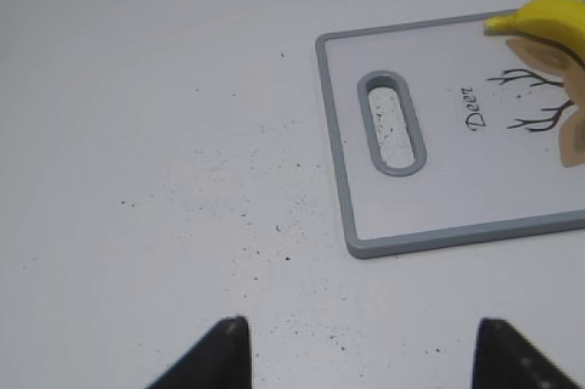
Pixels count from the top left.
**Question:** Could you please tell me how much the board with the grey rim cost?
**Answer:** I'm sorry, but the price of the board can't be told from the photo.

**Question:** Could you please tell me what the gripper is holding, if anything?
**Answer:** Nothing at the moment.

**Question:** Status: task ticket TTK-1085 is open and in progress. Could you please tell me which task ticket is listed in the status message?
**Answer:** The task ticket listed is TTK-1085.

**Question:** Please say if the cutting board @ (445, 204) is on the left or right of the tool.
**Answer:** right

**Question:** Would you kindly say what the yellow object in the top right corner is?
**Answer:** It looks like a banana, partly cut off by the edge of the photo.

